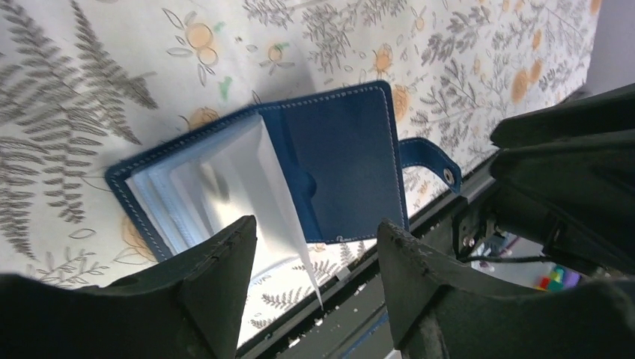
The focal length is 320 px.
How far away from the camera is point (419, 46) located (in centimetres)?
25.6

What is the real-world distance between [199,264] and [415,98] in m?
0.235

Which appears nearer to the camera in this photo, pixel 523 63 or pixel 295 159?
pixel 295 159

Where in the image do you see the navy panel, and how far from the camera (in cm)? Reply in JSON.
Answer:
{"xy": [341, 168], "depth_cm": 18.8}

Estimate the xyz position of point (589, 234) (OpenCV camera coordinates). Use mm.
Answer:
(107, 20, 126)

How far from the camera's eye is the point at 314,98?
0.555 feet

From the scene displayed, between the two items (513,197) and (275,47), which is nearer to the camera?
(275,47)

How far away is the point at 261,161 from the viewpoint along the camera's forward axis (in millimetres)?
182

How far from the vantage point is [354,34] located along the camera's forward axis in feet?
0.702

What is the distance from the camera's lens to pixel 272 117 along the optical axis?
0.179 m

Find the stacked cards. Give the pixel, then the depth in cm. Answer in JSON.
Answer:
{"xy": [201, 191], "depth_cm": 16.6}

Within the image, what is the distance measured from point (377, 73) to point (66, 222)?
8.18 inches

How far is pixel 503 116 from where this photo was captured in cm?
37.5

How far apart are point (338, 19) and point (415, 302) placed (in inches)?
7.05

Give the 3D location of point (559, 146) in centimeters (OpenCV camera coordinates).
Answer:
(9.1, -1.4, 12.0)

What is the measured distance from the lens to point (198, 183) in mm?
164

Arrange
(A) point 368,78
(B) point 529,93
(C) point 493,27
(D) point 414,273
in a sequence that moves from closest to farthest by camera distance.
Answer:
1. (D) point 414,273
2. (A) point 368,78
3. (C) point 493,27
4. (B) point 529,93

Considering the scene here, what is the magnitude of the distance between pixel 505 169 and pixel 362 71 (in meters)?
0.129

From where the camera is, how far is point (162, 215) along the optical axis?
0.520 ft
